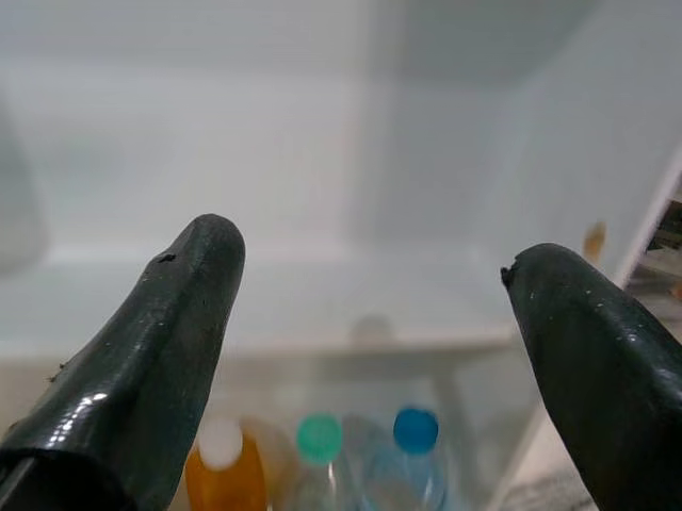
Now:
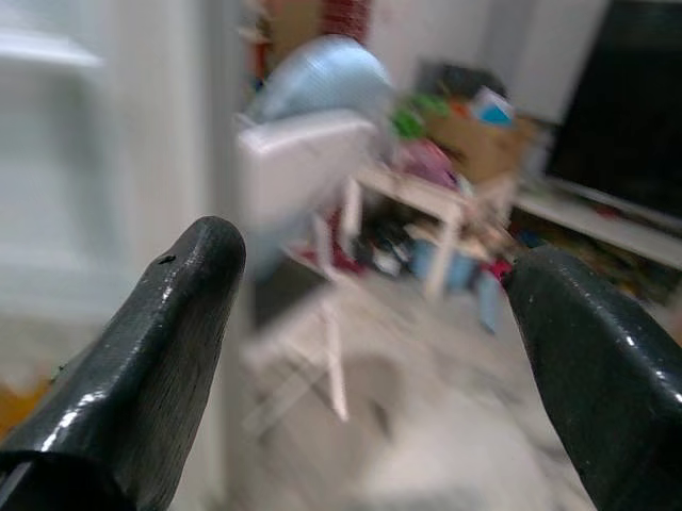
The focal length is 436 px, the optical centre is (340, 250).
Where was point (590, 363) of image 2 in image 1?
on the gripper
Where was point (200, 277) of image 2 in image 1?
on the gripper
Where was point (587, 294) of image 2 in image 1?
on the gripper
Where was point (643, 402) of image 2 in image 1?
on the gripper
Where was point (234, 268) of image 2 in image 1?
on the gripper
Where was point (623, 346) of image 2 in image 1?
on the gripper
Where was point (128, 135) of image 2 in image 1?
out of view
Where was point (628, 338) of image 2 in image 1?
on the gripper
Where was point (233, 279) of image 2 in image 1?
on the gripper
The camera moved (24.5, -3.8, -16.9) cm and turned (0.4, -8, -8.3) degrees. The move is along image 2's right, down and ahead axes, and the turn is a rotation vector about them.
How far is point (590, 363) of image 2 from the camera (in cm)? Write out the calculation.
In image 1: it moves with the camera, so can't triangulate
Estimated depth ≈ 7.2 cm
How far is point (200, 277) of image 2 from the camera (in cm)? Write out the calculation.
In image 1: it moves with the camera, so can't triangulate
Estimated depth ≈ 7.8 cm
